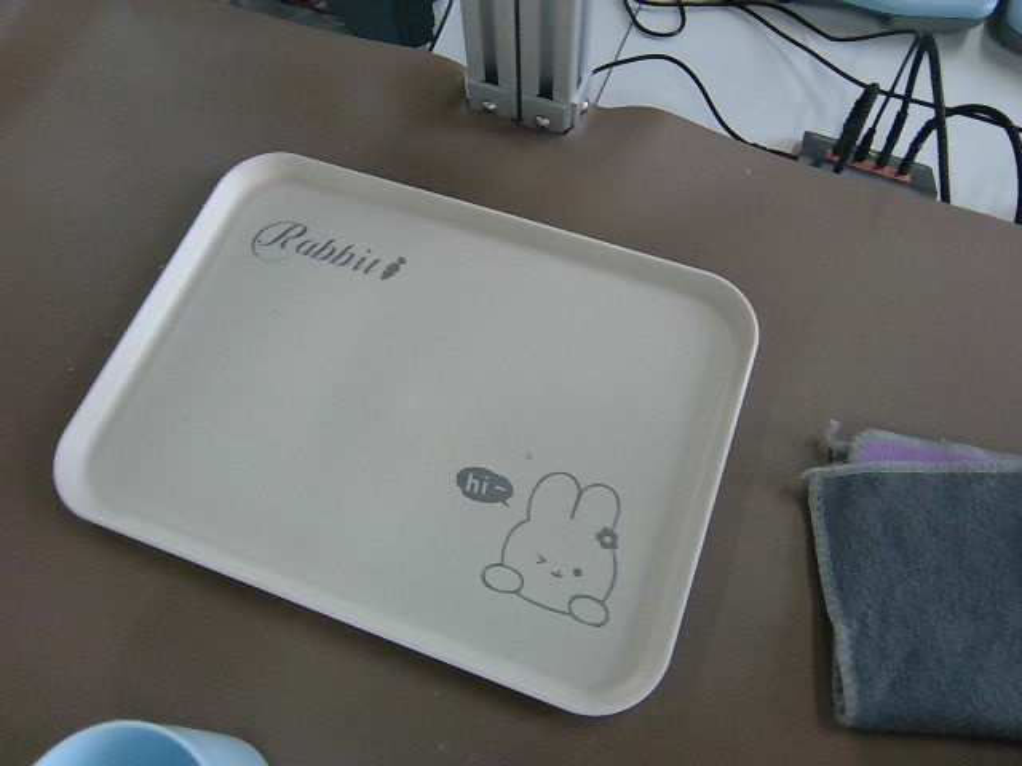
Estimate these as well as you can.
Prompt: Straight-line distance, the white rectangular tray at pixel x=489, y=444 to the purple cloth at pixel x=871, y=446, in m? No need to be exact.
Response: 0.18

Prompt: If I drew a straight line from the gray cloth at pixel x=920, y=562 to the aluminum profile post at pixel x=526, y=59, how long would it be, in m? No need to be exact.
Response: 0.31

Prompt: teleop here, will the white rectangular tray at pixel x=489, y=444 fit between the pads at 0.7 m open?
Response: Yes.

